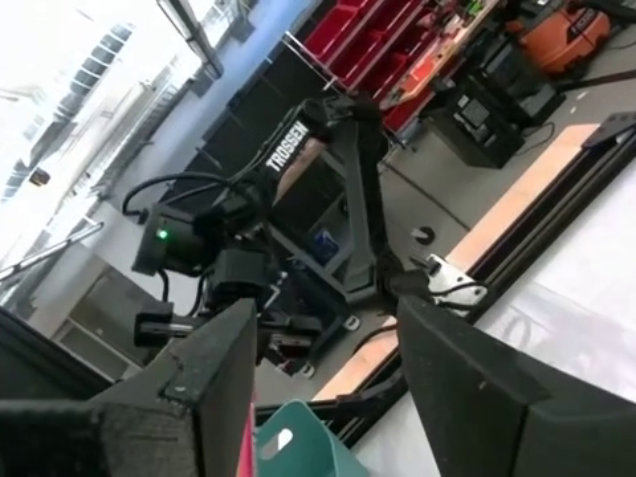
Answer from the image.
**Question:** How far would I have to move to get from pixel (53, 308) to pixel (522, 89) in a straight line in meters?
**Answer:** about 4.5 meters

**Question:** How far would I have to move to get from pixel (48, 199) to pixel (529, 210) in a straight line in meters?
**Answer:** about 4.2 meters

**Question:** How far would I have to move to get from pixel (327, 290) to pixel (382, 272) in a straight line in meters?
**Answer:** about 2.2 meters

**Question:** Please tell me the depth of pixel (594, 20) as seen from the camera. I need it in meters.
**Answer:** about 2.5 meters

**Question:** Could you estimate how far pixel (48, 199) is from the camera in meters?
**Answer:** about 3.8 meters

**Question:** What's the depth of pixel (53, 308) in this frame in meters?
**Answer:** about 4.2 meters

**Question:** Give me the range from the camera to pixel (382, 272). I need it in meters.
**Answer:** about 0.6 meters

